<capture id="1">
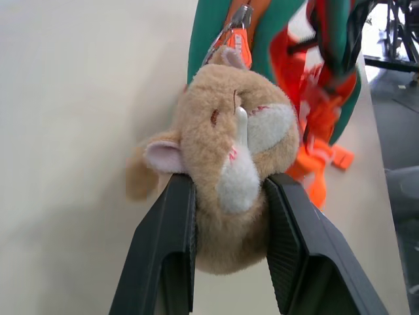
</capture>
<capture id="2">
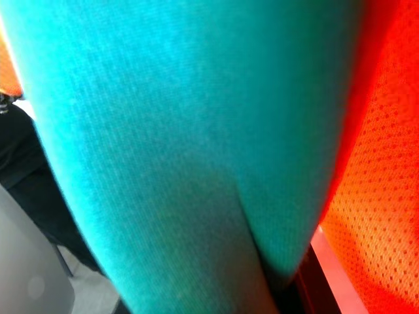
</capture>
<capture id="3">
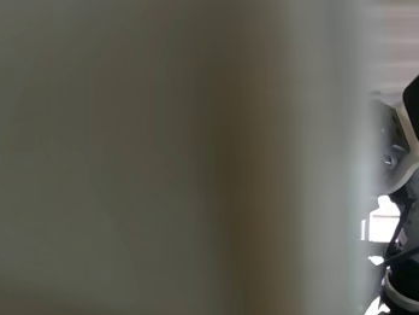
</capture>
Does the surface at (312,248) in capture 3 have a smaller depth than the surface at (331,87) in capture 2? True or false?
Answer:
false
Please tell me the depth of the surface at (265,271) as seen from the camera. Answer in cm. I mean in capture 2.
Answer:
6.2 cm
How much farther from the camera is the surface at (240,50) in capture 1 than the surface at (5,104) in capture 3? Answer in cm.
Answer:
3.7 cm
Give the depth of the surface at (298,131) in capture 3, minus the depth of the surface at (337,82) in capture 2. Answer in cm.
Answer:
4.3 cm
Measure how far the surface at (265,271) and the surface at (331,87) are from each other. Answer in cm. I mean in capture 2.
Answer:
4.5 cm
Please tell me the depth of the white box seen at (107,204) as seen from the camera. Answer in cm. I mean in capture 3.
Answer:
9.3 cm
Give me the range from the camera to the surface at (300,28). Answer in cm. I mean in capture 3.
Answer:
9.9 cm
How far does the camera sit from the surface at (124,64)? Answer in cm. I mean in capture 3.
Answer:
9.3 cm
